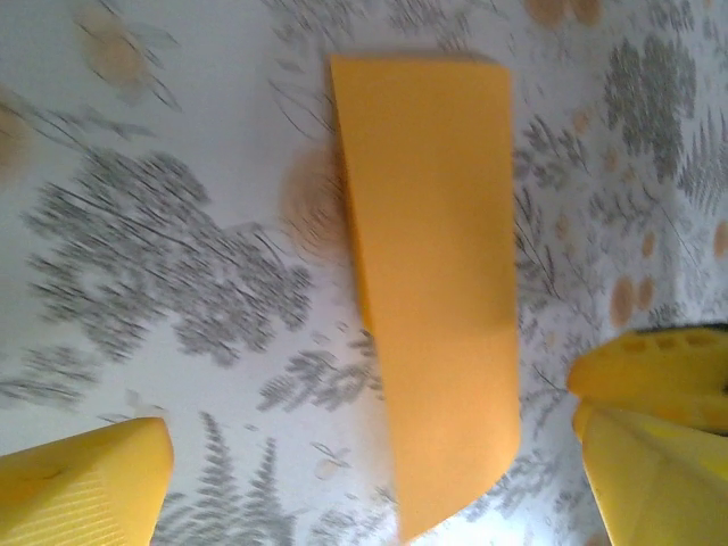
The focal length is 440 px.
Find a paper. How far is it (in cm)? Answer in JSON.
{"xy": [423, 122], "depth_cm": 18.0}
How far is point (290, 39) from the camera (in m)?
0.146
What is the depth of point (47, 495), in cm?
6.3
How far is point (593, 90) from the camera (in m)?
0.265
